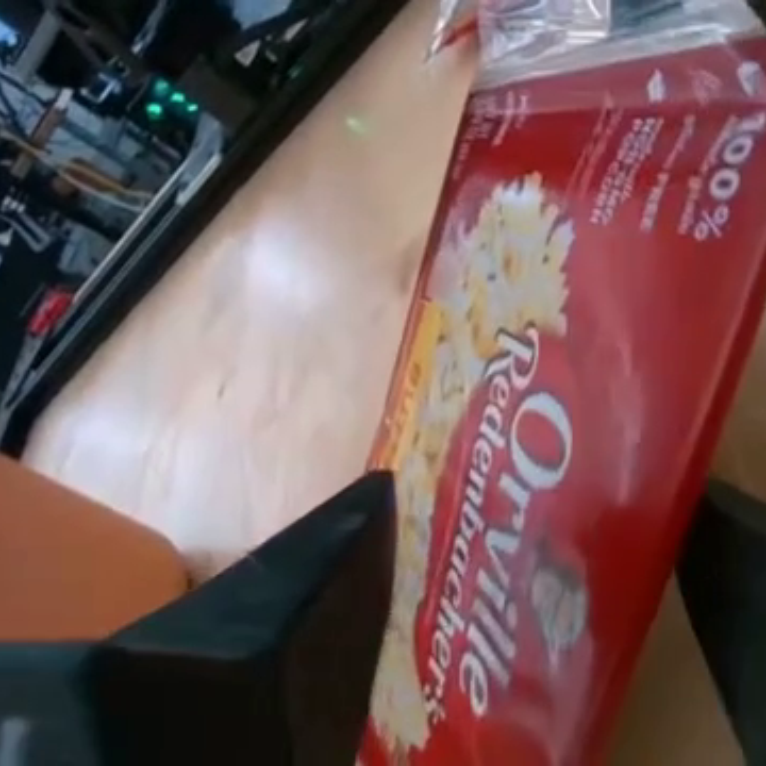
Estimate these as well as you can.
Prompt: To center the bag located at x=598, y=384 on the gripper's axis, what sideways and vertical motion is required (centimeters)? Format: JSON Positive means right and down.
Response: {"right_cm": 0.7, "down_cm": -2.3}

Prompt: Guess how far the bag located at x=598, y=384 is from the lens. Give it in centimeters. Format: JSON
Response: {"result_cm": 9.7}

